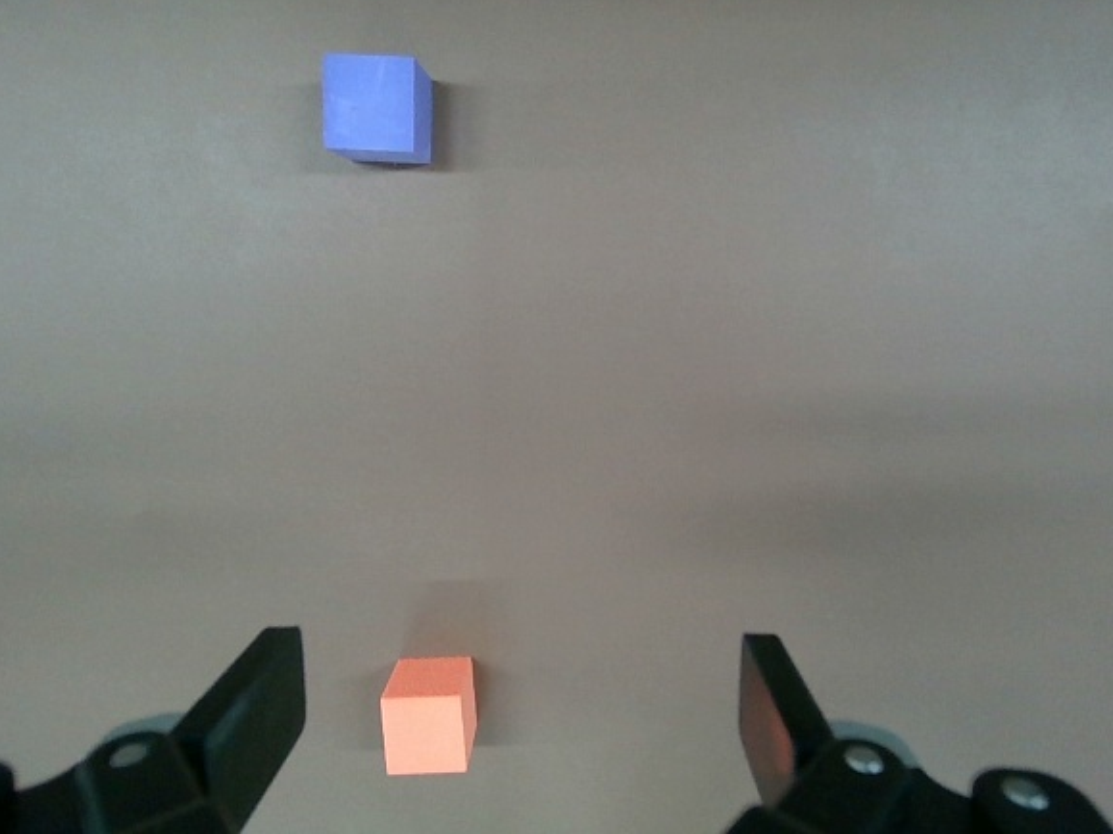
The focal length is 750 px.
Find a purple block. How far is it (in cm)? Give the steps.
Position in the image: (373, 106)
Edge pixels: (323, 110), (433, 110)
Size in pixels = 433 - 323 = 110 px
Physical size ≈ 7.3 cm
Depth = focal length * physical size / size in pixels = 750 * 7.3 / 110 = 49.8 cm
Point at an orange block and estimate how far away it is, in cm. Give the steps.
Position in the image: (429, 715)
Edge pixels: (381, 718), (478, 714)
Size in pixels = sqrt((478 - 381)^2 + (718 - 714)^2) = 97 px
Physical size ≈ 7.5 cm
Depth = focal length * physical size / size in pixels = 750 * 7.5 / 97 = 58.0 cm
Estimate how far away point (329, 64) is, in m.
0.475
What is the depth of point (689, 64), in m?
0.535
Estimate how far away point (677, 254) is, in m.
0.556
